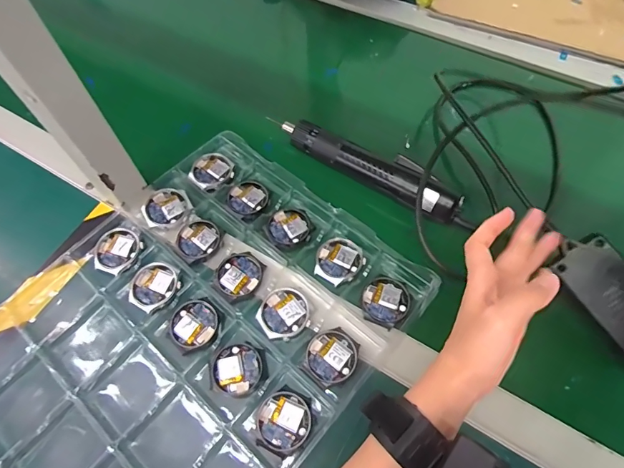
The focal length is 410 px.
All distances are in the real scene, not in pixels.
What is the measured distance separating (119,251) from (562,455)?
44.0cm

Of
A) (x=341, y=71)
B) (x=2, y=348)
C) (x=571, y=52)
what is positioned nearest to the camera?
(x=2, y=348)

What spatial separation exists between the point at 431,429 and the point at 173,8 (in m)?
0.678

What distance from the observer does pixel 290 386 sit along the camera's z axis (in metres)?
0.355

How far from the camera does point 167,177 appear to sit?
0.457 meters

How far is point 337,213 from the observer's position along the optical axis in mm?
432

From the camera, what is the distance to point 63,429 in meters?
0.345

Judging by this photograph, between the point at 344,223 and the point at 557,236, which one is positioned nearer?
the point at 557,236

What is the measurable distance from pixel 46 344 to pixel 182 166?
22.4cm

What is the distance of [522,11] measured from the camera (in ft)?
1.893

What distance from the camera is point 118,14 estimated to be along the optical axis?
0.574 metres

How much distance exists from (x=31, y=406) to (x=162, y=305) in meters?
0.144

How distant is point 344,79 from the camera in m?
0.710

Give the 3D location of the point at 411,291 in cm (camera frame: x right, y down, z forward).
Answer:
(9.5, 5.6, 40.1)

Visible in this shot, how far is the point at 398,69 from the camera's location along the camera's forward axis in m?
0.695

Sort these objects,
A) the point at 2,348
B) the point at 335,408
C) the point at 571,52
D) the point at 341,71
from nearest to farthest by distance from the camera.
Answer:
1. the point at 335,408
2. the point at 2,348
3. the point at 571,52
4. the point at 341,71

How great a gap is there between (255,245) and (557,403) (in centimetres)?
31.0

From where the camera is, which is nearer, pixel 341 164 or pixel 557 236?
pixel 557 236

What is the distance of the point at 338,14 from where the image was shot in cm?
65.0

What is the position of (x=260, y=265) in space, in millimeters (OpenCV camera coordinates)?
(-53, 32, 410)

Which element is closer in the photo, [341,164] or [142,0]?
[341,164]

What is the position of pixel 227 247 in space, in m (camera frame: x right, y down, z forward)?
(-0.087, 0.014, 0.417)

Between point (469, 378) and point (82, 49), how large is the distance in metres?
0.604
